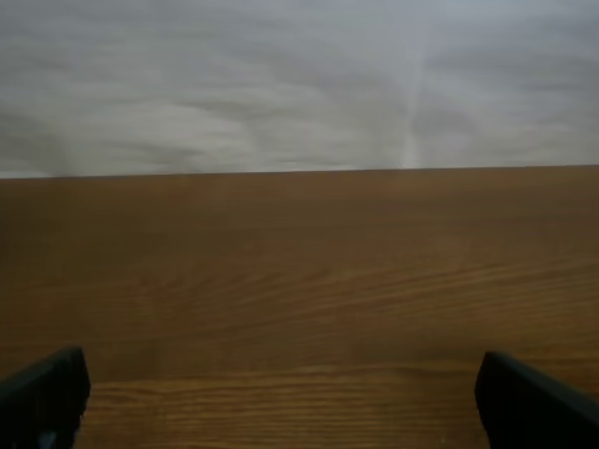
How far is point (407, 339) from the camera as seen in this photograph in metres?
0.342

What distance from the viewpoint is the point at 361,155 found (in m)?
0.651

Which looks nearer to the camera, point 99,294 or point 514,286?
point 99,294

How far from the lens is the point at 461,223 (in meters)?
0.520

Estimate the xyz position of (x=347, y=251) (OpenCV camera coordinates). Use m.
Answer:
(0.053, 0.030, 0.456)

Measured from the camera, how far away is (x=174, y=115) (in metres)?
0.584

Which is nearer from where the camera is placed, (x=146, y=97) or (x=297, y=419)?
(x=297, y=419)

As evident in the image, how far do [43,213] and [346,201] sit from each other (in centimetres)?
40.3

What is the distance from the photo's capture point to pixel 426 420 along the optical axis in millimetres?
278

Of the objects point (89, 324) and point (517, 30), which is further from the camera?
point (517, 30)

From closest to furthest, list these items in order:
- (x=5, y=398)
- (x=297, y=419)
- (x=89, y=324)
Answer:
(x=5, y=398)
(x=297, y=419)
(x=89, y=324)

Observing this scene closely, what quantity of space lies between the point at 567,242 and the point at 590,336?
166mm

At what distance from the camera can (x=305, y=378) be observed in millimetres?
305

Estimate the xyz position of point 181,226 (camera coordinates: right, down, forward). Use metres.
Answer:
(-0.146, 0.002, 0.493)

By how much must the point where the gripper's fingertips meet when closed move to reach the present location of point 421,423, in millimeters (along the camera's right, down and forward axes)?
(87, 99, 181)

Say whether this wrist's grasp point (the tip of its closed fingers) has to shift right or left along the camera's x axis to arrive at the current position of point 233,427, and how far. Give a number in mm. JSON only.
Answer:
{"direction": "left", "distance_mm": 39}

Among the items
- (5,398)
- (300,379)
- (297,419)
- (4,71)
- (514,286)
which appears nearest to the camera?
(5,398)

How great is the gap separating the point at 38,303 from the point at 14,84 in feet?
1.154

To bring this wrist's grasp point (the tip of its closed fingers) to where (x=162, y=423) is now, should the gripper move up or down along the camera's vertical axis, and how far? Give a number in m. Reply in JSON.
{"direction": "down", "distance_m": 0.100}

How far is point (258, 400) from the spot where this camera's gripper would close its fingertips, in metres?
0.211

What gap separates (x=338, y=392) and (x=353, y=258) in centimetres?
17.4

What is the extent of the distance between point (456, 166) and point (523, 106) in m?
0.129

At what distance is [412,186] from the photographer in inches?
24.07

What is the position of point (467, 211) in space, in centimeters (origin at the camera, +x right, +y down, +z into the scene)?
(22.1, -1.7, 54.8)

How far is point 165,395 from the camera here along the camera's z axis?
287 mm

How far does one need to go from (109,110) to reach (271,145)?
0.242 metres

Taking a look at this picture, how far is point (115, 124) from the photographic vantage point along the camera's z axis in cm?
58.0
